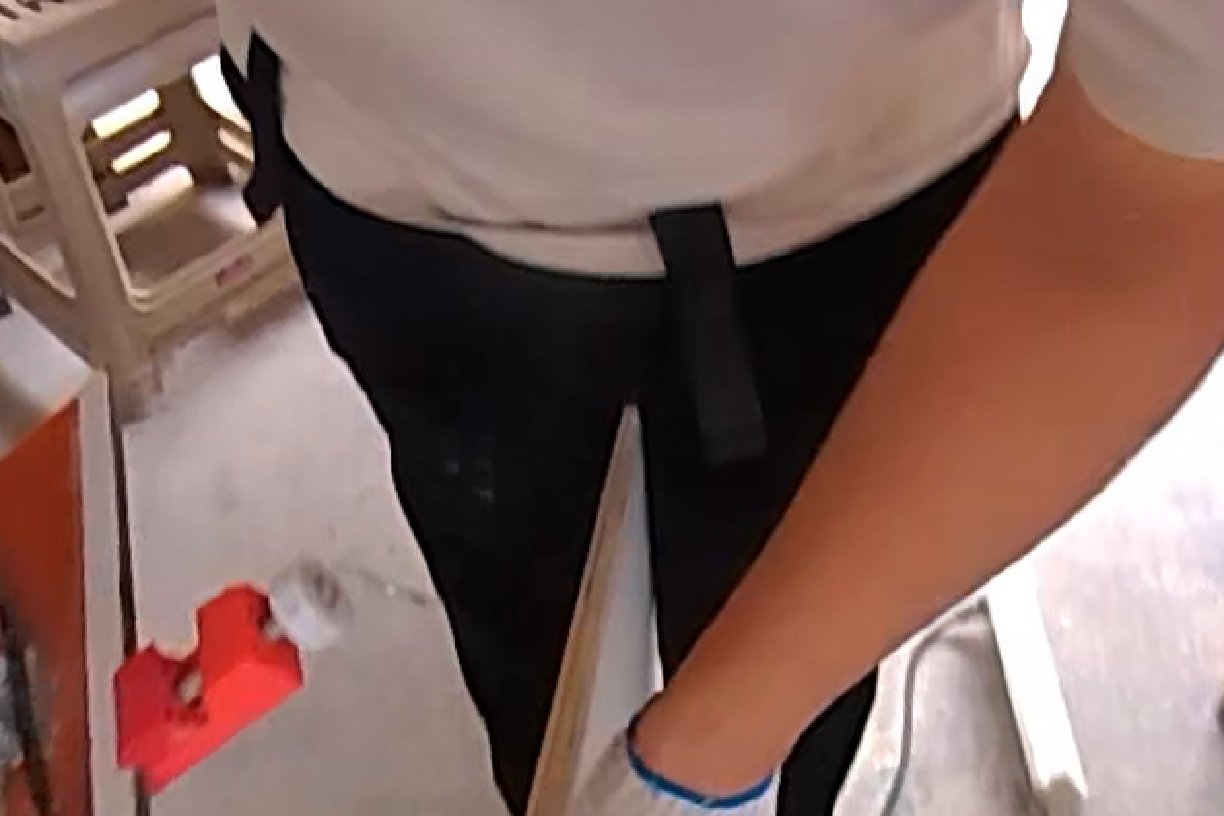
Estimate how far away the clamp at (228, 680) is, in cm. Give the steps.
Opposite edges: (115, 753), (341, 589)
Actual size ≈ 10.2 cm
Size in pixels = √((341 − 115)² + (753 − 589)²) = 279 px
Focal length ≈ 1300 px
Depth = focal length × actual size ÷ size in pixels = 1300 × 10.2 ÷ 279 = 47.5 cm
